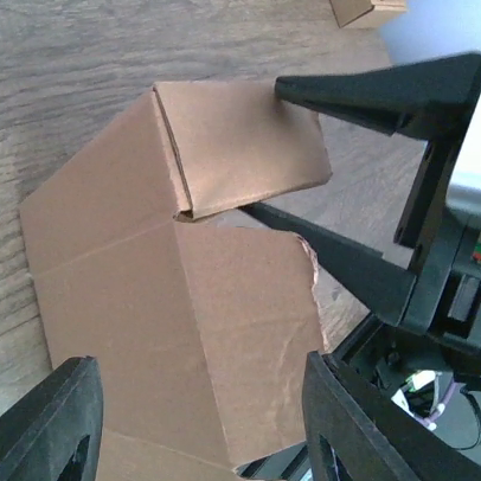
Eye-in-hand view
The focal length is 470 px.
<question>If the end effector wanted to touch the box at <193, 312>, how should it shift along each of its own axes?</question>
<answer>Left 3 mm, then down 32 mm, then forward 65 mm</answer>
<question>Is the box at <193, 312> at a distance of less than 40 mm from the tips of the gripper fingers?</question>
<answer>No</answer>
